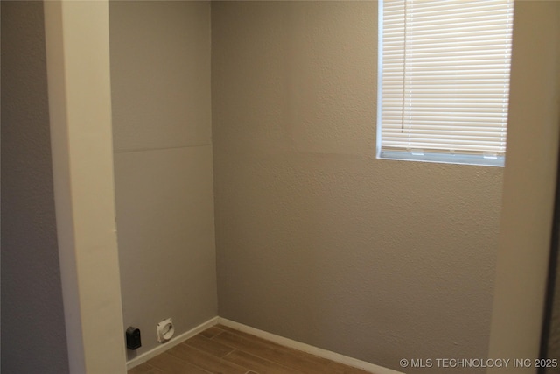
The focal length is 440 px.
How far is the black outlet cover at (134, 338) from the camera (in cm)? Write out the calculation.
Edges: (132, 326), (134, 350)
Actual span ≈ 13.4 cm
Span in pixels = √((134 - 132)² + (350 - 326)²) = 24 px
Distance from the camera = focal length × actual span / span in pixels = 440 × 13.4 / 24 = 245.7 cm
